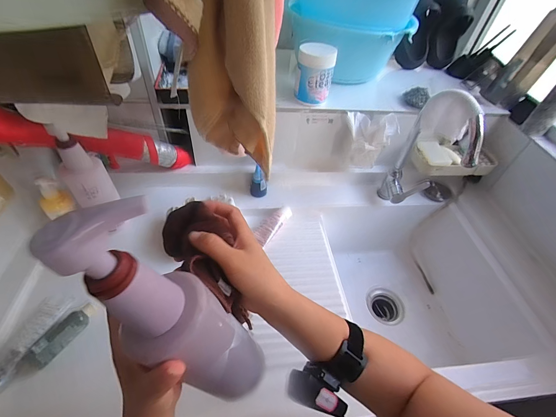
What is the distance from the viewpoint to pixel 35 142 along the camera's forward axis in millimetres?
514

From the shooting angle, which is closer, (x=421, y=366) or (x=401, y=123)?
(x=421, y=366)

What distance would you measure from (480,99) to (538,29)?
0.575 ft

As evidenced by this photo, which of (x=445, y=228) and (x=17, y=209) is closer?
(x=17, y=209)

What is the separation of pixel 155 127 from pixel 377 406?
705 mm

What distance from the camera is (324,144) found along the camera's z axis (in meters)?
0.781

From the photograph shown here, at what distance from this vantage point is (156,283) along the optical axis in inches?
8.03

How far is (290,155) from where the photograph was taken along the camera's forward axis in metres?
0.782

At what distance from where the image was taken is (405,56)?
85.9 centimetres

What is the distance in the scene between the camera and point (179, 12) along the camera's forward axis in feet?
0.671

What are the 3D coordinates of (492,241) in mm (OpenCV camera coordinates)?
(546, 85, 717)

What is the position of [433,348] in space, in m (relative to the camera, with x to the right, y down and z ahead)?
(0.430, 0.385, 0.776)

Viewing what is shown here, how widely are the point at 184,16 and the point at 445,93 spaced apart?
1.733ft

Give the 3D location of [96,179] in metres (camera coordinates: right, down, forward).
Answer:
(-0.359, -0.058, 0.559)

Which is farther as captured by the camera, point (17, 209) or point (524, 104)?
point (524, 104)

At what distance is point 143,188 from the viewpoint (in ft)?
2.610

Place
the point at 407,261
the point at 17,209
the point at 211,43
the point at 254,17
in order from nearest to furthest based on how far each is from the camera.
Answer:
the point at 254,17 < the point at 211,43 < the point at 17,209 < the point at 407,261

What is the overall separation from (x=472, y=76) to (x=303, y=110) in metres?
0.582

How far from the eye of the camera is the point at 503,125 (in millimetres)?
743

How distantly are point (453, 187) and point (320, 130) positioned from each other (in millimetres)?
447

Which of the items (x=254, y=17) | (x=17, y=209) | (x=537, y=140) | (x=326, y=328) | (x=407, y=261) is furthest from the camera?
(x=407, y=261)

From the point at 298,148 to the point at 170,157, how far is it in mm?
335

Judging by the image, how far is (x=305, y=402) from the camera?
0.994 ft
